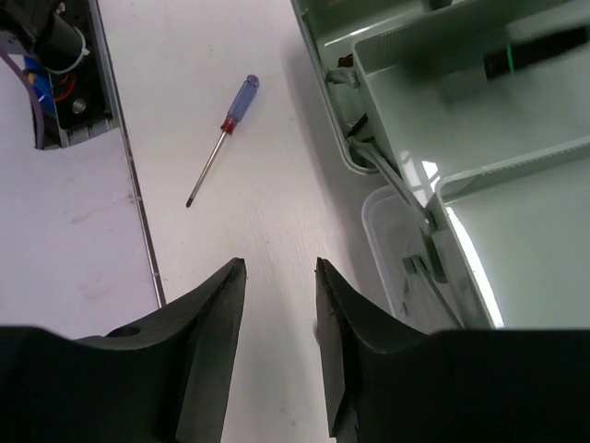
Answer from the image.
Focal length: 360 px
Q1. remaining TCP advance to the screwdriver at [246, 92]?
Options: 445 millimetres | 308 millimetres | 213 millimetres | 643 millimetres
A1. 308 millimetres

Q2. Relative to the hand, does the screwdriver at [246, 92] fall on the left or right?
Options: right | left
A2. left

